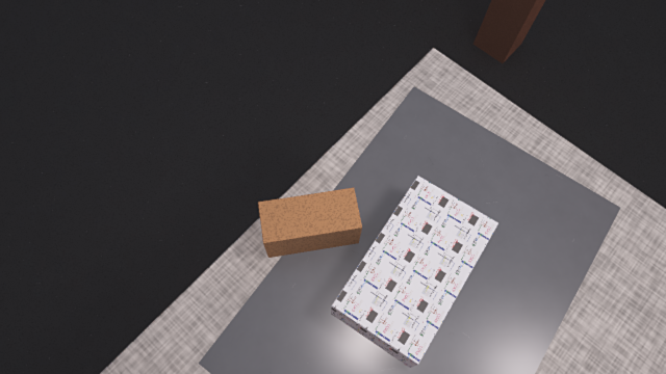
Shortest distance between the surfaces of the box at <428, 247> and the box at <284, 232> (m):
0.024 m
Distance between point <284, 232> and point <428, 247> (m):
0.207 m
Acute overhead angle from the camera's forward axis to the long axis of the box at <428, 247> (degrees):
31 deg
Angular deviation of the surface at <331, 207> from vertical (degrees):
90 deg
